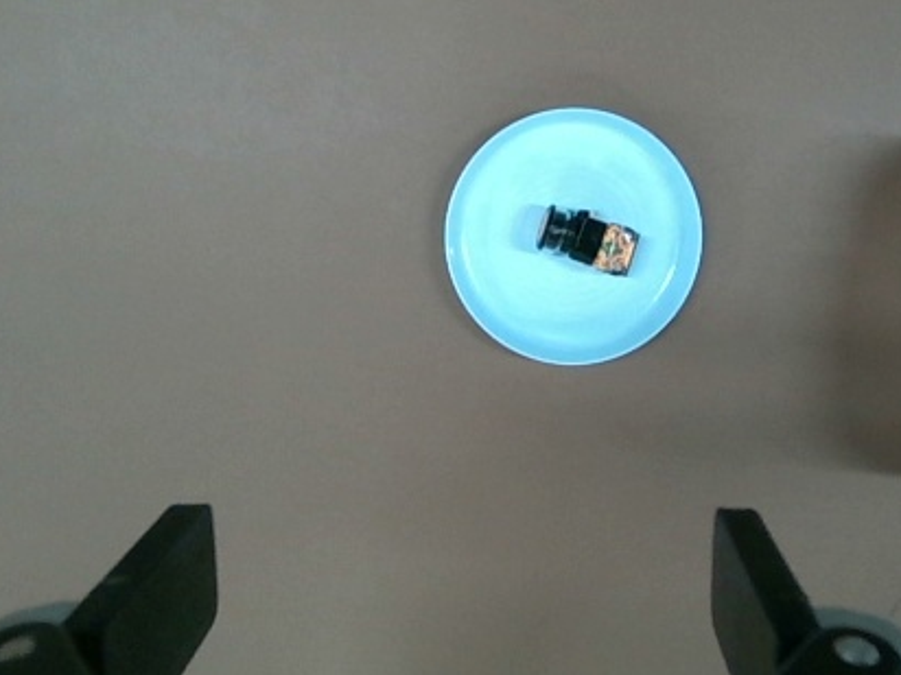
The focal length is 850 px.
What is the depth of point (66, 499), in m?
0.622
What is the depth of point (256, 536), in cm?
63.0
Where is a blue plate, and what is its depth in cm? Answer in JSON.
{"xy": [556, 311], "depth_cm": 63.0}
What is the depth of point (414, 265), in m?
0.626
